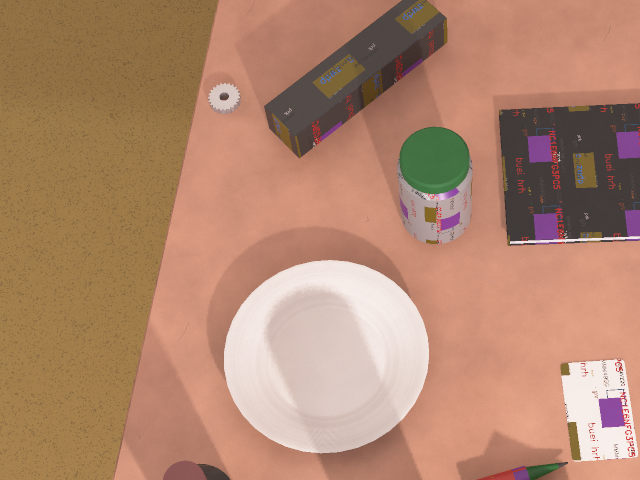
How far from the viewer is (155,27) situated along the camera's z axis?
7.441 feet

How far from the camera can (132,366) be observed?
2005 millimetres

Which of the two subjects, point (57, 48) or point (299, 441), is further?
point (57, 48)

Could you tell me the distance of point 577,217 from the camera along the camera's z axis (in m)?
1.206

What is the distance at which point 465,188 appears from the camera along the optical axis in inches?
44.98

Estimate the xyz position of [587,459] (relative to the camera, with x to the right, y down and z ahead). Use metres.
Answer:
(0.220, 0.180, 1.119)

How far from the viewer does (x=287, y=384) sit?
116.8cm

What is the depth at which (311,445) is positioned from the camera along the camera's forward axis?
44.30 inches

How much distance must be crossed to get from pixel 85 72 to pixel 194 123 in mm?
996

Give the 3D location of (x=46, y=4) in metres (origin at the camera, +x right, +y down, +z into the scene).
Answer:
(-0.464, -0.400, 2.309)

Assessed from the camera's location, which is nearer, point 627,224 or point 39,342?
point 627,224

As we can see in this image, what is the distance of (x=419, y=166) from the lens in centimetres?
112.9

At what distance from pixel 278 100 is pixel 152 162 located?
93.3cm

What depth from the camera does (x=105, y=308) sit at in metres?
2.050

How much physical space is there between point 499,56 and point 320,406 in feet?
1.268

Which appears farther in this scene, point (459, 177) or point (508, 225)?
point (508, 225)

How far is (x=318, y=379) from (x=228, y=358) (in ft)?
0.260
